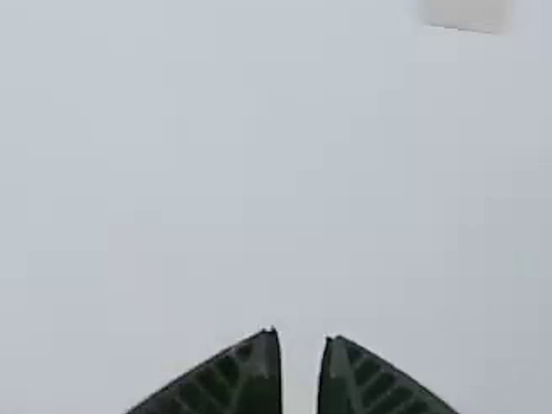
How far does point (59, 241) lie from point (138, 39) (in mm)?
170

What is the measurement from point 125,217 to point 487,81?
280 mm

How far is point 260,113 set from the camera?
1.754 feet

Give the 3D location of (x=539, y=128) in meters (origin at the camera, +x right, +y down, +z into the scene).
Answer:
(0.176, -0.052, 0.503)

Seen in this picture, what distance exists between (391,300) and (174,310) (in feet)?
0.548

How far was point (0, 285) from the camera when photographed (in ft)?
2.029

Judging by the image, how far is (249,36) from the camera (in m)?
0.520

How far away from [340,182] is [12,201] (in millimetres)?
251

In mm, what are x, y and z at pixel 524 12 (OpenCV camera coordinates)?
(160, -125, 482)

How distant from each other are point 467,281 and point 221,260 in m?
0.181

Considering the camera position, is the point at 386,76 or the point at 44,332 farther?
the point at 44,332

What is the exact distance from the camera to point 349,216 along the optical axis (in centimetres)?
54.4

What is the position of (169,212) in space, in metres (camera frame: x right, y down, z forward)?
(-0.079, 0.004, 0.570)

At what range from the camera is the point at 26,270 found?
2.002 ft

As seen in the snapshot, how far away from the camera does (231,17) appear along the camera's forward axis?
518 millimetres

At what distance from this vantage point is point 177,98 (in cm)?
54.3

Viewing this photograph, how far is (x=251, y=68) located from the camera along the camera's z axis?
20.71 inches

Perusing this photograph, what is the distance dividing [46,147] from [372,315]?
0.890 feet

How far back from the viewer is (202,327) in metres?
0.593
